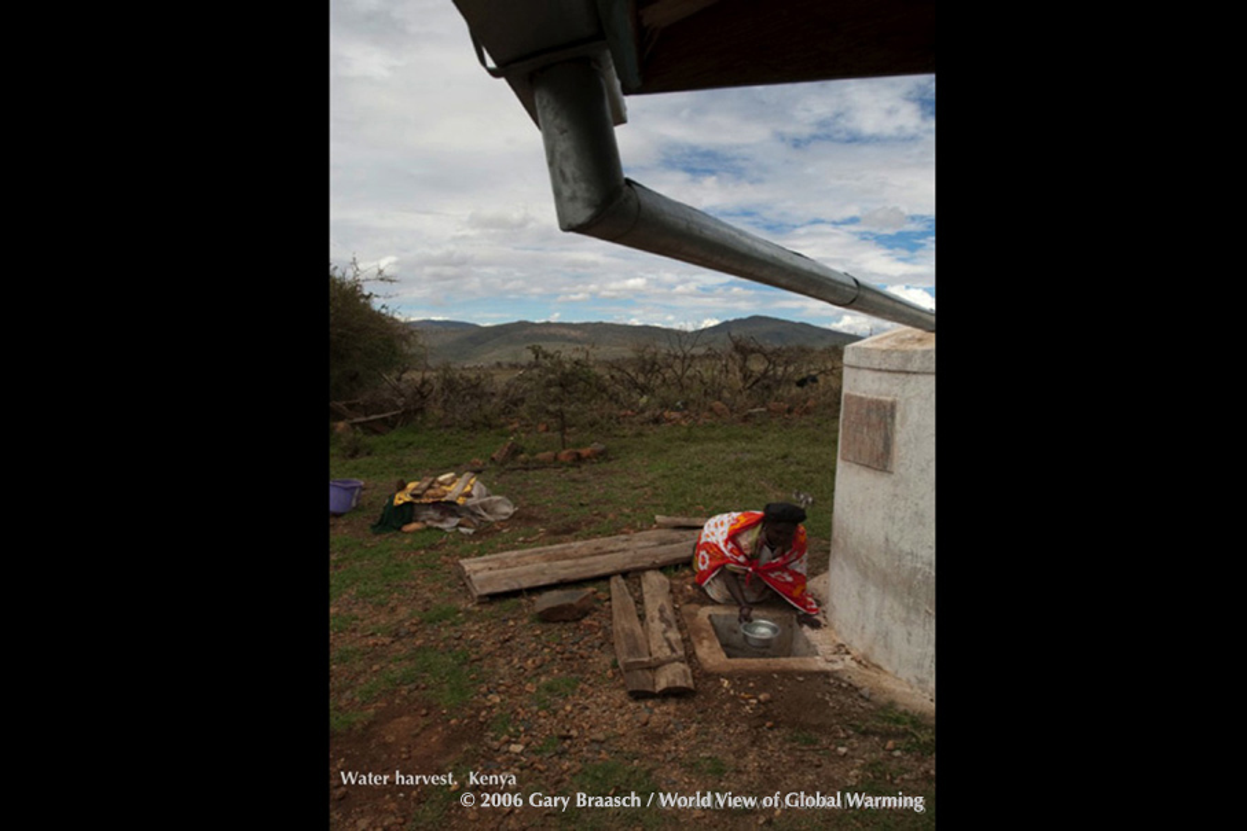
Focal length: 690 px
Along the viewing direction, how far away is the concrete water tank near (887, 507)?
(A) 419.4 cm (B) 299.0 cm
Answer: (A) 419.4 cm
